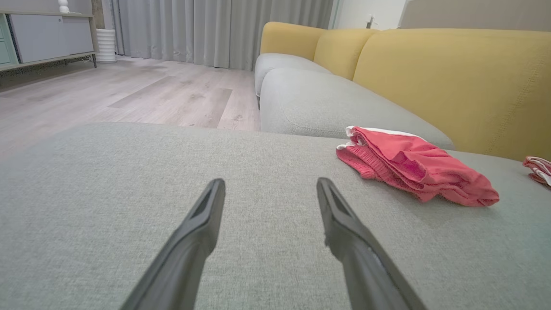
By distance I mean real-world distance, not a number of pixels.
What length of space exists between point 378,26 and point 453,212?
2249mm

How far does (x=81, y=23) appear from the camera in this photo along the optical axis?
2.171 meters

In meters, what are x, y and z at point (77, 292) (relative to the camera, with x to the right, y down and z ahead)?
(-0.137, 0.095, 0.147)

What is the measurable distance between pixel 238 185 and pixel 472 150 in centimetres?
80.2

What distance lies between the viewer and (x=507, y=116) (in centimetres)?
65.3

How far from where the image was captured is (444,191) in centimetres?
28.5

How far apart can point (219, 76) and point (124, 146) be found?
278.6 centimetres

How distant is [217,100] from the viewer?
1940mm

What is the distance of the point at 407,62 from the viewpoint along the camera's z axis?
1102 millimetres

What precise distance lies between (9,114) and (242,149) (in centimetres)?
165.8

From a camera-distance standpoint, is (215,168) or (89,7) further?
(89,7)

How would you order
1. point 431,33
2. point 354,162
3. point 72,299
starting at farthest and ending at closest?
point 431,33 → point 354,162 → point 72,299

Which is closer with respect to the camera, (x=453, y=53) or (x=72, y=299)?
(x=72, y=299)

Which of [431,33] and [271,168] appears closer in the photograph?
[271,168]

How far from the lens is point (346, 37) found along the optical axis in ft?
6.164

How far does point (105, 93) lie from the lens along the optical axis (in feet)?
5.712

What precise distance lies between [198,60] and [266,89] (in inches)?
107.45

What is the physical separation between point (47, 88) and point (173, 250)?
7.709ft

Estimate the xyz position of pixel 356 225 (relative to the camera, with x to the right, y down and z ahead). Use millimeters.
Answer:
(29, 26, 85)

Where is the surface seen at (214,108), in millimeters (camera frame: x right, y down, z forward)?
(-455, -345, 1764)

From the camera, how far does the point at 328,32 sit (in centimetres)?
244.3

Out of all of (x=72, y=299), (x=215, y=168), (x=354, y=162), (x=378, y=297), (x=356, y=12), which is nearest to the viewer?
(x=378, y=297)

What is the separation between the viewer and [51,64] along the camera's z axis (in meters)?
2.266
